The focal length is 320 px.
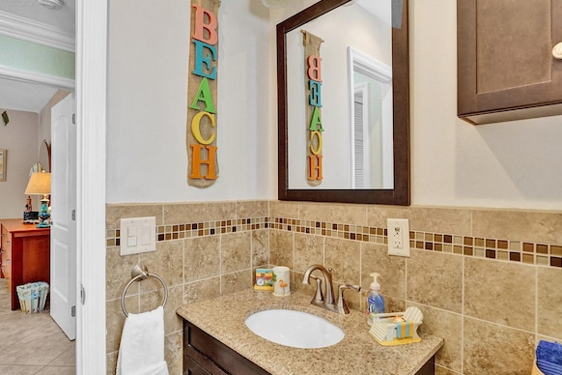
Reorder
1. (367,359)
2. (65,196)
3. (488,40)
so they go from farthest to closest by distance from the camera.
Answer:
(65,196) > (367,359) > (488,40)

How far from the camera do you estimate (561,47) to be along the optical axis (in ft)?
2.12

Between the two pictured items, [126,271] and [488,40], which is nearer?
[488,40]

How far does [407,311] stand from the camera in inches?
42.3

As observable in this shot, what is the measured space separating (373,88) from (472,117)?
0.45 metres

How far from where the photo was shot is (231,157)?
4.93 ft

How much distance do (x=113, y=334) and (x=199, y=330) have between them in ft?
0.99

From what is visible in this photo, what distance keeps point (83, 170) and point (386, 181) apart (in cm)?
107

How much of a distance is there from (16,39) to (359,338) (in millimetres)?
3315

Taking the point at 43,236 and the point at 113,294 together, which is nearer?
the point at 113,294

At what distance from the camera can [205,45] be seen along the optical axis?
4.55 ft

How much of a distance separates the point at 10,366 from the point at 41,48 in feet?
8.19

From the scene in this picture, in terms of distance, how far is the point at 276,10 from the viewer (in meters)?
1.61

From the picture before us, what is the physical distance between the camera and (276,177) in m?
1.63

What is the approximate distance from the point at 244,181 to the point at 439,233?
86 cm

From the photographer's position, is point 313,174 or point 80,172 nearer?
point 80,172

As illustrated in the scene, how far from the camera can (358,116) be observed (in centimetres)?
130

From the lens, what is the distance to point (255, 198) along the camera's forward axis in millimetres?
1605

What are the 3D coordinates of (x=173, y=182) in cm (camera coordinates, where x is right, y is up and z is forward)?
(-44, 2, 131)

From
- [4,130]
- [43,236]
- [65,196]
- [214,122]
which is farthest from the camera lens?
[4,130]

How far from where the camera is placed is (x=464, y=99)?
791 millimetres

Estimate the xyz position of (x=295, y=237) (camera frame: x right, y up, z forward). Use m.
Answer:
(0.06, -0.23, 1.52)

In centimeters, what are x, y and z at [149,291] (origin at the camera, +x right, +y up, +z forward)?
(-50, -40, 123)
